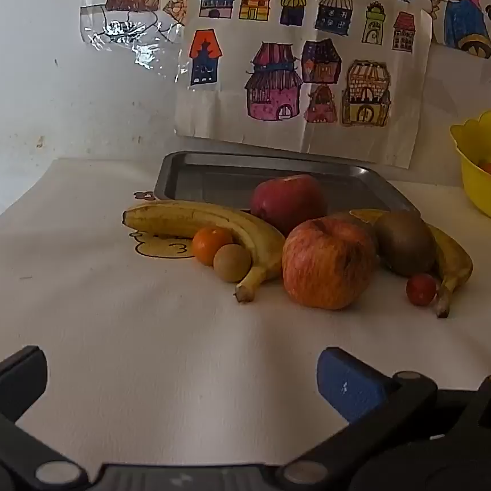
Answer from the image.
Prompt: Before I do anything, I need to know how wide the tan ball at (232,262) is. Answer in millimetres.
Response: approx. 27 mm

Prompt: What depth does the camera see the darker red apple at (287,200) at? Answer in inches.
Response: approx. 13.8 in

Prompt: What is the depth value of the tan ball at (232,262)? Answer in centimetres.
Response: approx. 30.5 cm

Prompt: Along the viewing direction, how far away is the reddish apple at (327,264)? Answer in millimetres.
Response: approx. 255 mm

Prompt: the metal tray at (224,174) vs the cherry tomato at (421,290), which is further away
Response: the metal tray

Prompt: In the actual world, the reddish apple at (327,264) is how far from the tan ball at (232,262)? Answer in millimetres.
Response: approx. 75 mm

